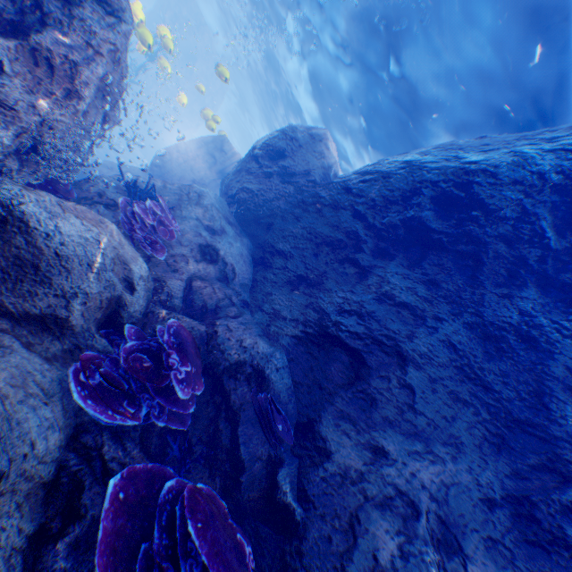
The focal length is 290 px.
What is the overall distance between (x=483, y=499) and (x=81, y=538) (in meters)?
4.43

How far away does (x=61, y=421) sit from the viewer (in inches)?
102

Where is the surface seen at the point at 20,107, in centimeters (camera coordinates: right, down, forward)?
(-324, -217, 349)

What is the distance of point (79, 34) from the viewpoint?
370cm

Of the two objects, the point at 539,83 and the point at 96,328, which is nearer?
the point at 96,328

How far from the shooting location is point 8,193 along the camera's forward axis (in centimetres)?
283

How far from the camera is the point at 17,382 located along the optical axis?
2.40m

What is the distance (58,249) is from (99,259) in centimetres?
42

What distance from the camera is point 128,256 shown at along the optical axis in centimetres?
392

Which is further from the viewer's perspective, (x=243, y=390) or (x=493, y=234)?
(x=493, y=234)

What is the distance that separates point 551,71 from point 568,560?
9.10 metres

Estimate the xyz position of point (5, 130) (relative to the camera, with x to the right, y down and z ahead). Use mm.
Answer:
(-3377, -1880, 3447)

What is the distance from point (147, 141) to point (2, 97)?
1329 inches

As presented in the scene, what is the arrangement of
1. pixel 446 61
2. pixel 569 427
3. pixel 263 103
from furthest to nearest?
1. pixel 263 103
2. pixel 446 61
3. pixel 569 427

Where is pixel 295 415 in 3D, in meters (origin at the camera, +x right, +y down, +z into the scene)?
(0.15, 2.05, 4.54)

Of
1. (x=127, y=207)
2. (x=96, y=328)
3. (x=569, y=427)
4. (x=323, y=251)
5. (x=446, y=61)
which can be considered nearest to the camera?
(x=96, y=328)

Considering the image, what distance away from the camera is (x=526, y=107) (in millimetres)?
7398

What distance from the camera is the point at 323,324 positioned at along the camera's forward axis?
506cm

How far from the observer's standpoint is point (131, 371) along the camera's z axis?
306 cm

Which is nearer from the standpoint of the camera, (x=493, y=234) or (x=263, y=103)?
(x=493, y=234)

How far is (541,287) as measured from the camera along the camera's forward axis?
4734 mm

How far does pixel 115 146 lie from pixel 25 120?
23.4 metres

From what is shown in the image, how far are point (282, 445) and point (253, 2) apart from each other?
23.6 metres
